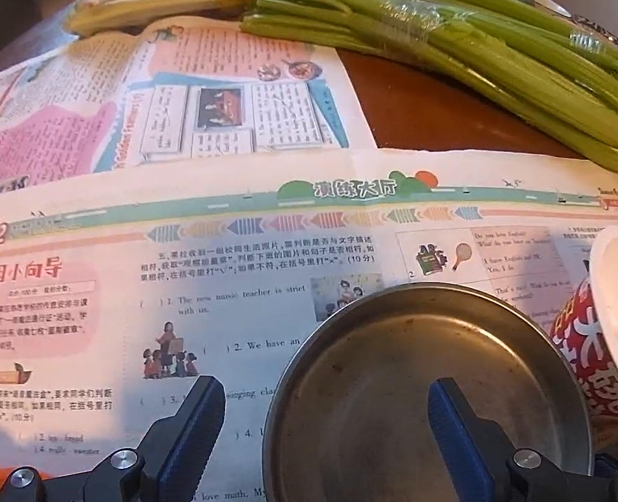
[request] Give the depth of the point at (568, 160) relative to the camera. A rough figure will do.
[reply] 25 cm
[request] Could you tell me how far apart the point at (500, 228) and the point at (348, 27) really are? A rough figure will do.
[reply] 21 cm
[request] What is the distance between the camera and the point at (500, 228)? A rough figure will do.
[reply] 20 cm
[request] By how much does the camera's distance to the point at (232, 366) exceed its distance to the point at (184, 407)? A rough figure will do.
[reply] 5 cm
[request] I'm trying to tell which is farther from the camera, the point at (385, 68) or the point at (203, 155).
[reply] the point at (385, 68)
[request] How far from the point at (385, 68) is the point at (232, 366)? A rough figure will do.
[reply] 26 cm
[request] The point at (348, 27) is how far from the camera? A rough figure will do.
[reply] 28 cm
